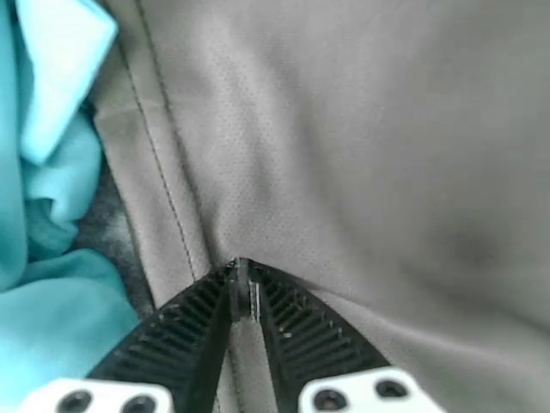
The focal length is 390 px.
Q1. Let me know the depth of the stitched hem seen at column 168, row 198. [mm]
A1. Somewhere near 112 millimetres.

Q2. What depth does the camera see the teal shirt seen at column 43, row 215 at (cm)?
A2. Maybe 10.3 centimetres.

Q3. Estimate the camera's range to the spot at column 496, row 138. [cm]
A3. About 10.9 centimetres from the camera.

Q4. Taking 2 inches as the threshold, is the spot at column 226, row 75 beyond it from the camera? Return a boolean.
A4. true

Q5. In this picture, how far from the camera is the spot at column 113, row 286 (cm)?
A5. Roughly 11.6 centimetres from the viewpoint.

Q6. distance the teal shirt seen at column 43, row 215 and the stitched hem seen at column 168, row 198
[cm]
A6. About 3.2 centimetres, straight-line.

